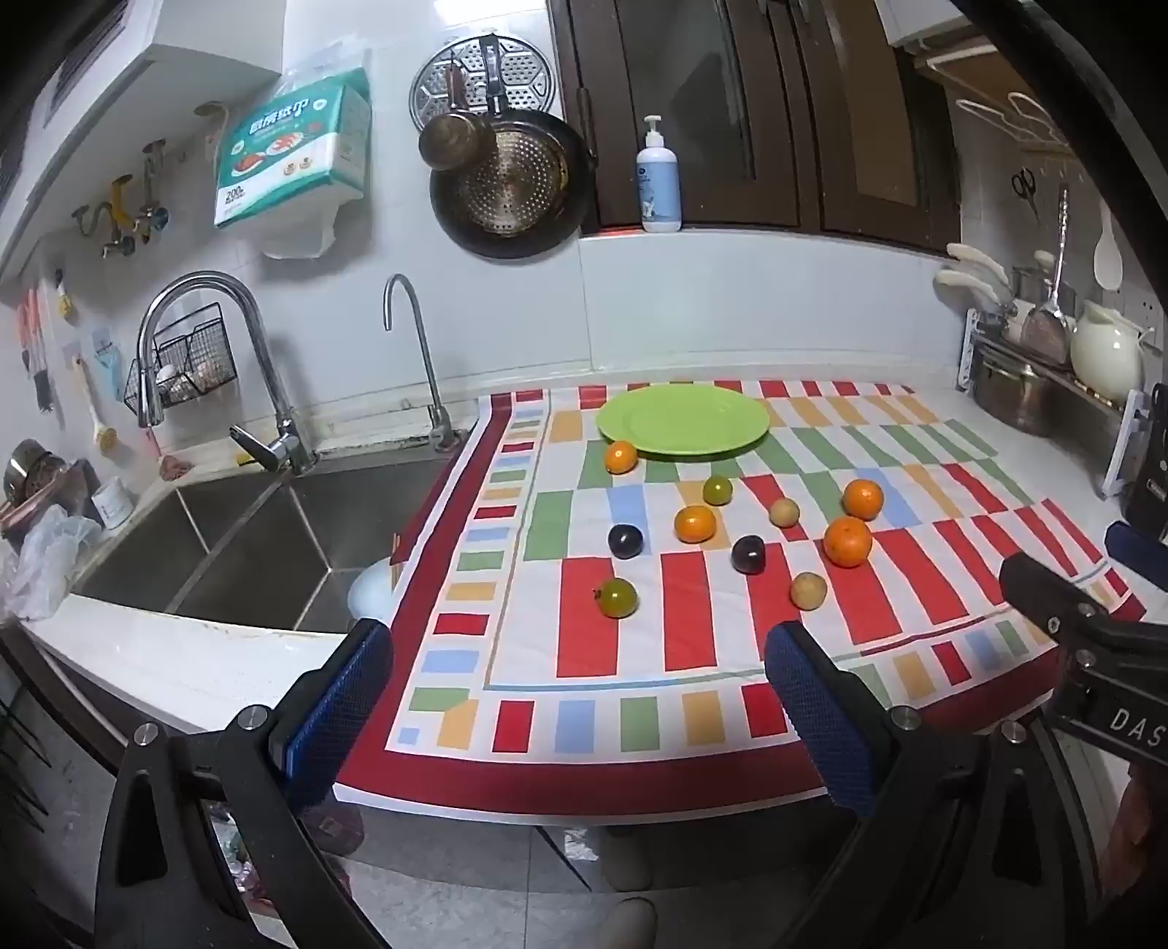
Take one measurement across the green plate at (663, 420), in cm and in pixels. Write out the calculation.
Actual size ≈ 21.7 cm
Edge pixels: (596, 420), (768, 420)
Size in pixels = 768 - 596 = 172 px
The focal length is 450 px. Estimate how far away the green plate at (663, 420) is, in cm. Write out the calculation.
Distance = focal length × actual size / size in pixels = 450 × 21.7 / 172 = 56.8 cm
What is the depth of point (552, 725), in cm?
24.0
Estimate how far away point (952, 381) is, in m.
0.616
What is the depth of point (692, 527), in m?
0.356
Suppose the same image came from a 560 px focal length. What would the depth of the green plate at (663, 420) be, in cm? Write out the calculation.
Distance = focal length × actual size / size in pixels = 560 × 21.7 / 172 = 70.7 cm
